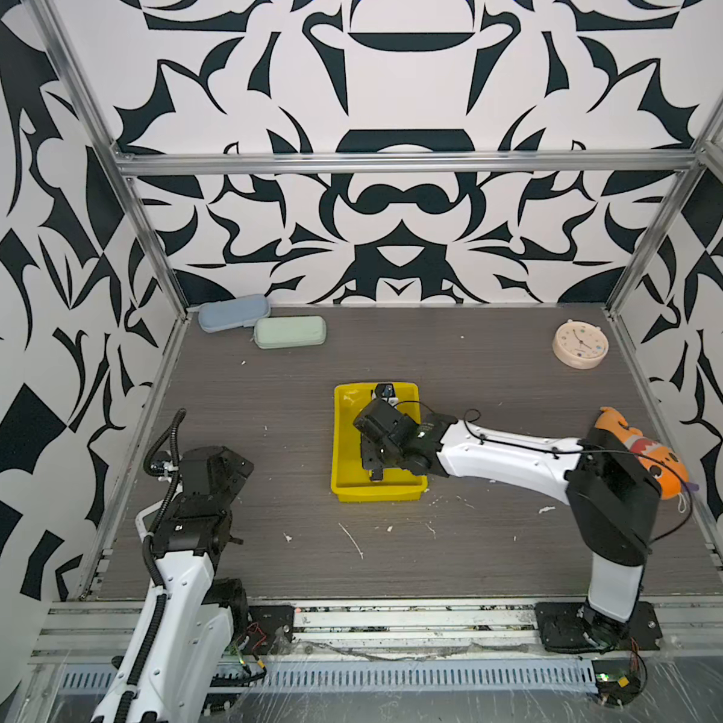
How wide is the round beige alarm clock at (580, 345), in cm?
13.6
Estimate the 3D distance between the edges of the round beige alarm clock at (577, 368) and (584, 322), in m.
0.14
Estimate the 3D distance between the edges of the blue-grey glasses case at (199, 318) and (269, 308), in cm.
17.8
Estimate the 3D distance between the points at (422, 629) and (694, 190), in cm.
103.5
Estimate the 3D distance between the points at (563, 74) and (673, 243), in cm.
47.9
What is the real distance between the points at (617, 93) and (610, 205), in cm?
25.8
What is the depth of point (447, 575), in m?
0.81
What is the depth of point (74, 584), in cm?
83.8
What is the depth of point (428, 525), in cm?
86.8
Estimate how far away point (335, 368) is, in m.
1.11
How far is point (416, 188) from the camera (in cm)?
101.9
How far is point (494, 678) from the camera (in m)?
0.71
